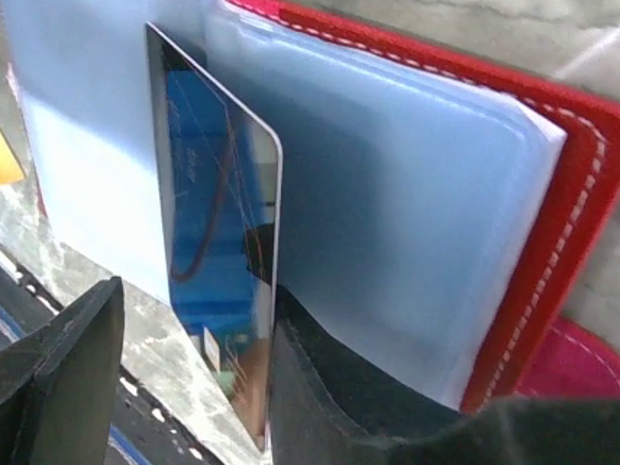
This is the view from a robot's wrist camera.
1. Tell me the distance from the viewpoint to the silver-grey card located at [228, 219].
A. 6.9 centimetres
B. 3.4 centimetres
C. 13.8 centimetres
C
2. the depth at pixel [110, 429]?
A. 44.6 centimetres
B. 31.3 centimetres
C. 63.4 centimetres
B
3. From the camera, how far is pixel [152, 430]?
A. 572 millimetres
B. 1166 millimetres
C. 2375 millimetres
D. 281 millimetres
D
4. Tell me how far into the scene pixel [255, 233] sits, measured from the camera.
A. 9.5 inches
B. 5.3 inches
B
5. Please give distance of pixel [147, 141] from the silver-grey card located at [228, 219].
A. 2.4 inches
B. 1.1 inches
B
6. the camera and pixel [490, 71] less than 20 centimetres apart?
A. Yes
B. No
A
